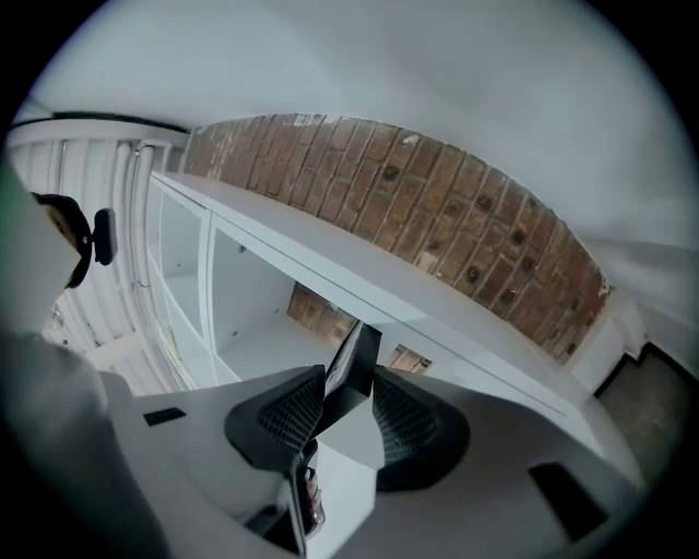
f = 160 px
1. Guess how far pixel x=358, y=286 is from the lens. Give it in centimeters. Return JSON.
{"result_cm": 12.2}
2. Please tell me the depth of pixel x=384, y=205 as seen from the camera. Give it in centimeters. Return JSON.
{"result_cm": 38.7}
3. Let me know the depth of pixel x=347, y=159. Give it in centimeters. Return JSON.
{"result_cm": 38.6}
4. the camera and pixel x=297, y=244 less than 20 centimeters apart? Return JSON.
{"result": true}
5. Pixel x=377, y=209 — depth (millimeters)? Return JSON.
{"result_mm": 395}
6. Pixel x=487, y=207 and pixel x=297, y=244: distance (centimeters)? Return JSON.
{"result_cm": 43.4}
